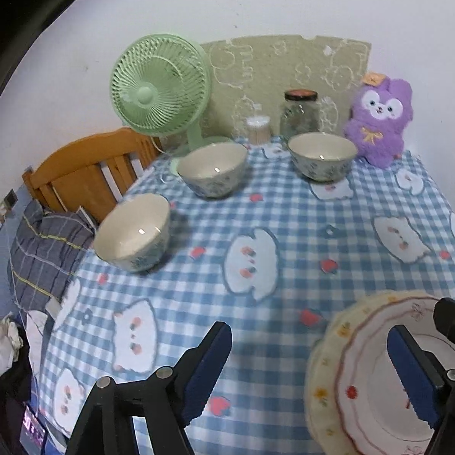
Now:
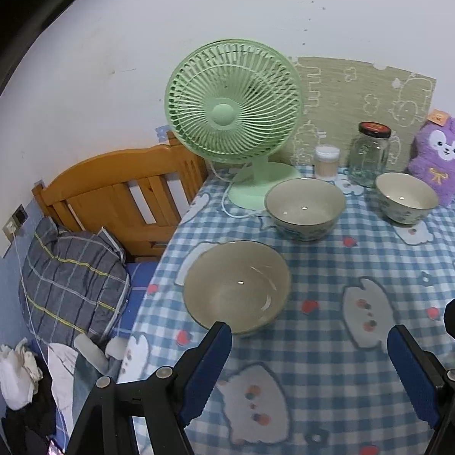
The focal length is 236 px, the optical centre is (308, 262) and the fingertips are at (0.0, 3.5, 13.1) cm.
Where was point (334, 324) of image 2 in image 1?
[213, 268]
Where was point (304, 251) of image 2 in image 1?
[211, 206]
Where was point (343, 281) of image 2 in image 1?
[236, 231]
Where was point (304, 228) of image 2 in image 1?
[200, 182]
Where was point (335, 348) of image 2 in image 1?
[207, 290]
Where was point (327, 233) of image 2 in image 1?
[232, 189]
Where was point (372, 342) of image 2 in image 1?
[244, 287]
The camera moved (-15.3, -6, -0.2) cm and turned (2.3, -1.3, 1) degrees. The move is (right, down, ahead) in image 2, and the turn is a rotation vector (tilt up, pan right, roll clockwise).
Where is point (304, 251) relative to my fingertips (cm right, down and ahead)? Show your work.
Match in image 1: (211, 206)
Lens distortion: too large to triangulate
Estimated depth ≈ 38.2 cm
Right of the camera = (x − centre x) × depth / focal length = (304 − 308) × 38.2 / 236 = -0.6 cm
Down from the camera = (y − centre y) × depth / focal length = (251 − 262) × 38.2 / 236 = -1.8 cm
From the fingertips = (right, down, depth) − fingertips = (-0.6, -1.8, 38.2) − (0.0, 3.5, 13.1) = (-0.6, -5.3, 25.1) cm
Is that point where the fingertips would close? no
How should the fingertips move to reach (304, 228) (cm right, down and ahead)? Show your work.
Match in image 1: (200, 182)
Lens distortion: too large to triangulate
Estimated depth ≈ 32.5 cm
Right of the camera = (x − centre x) × depth / focal length = (304 − 308) × 32.5 / 236 = -0.6 cm
Down from the camera = (y − centre y) × depth / focal length = (228 − 262) × 32.5 / 236 = -4.7 cm
From the fingertips = (right, down, depth) − fingertips = (-0.6, -4.7, 32.5) − (0.0, 3.5, 13.1) = (-0.6, -8.2, 19.4) cm
Is that point where the fingertips would close? no
